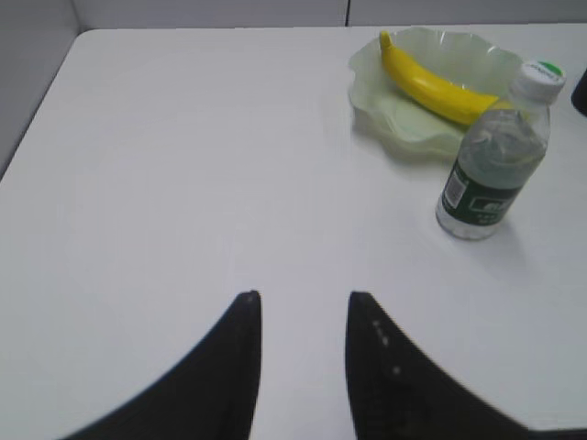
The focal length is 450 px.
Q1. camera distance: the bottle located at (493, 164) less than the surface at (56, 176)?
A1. Yes.

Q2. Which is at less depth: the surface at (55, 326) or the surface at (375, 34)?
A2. surface at (55, 326)

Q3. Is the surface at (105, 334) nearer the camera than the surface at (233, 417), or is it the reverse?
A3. surface at (233, 417)

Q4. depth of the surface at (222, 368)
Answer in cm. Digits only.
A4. 8.1

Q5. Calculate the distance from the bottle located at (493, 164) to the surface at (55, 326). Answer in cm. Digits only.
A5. 36.8

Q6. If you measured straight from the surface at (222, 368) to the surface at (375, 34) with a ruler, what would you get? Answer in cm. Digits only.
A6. 65.9

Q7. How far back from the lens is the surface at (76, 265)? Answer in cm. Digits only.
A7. 40.1

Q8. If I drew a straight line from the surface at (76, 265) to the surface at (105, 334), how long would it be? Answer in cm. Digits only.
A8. 7.6

